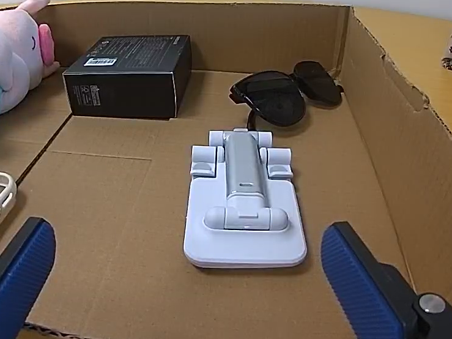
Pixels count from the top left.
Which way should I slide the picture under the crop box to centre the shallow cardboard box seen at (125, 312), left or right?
right

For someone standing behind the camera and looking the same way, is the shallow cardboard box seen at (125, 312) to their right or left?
left

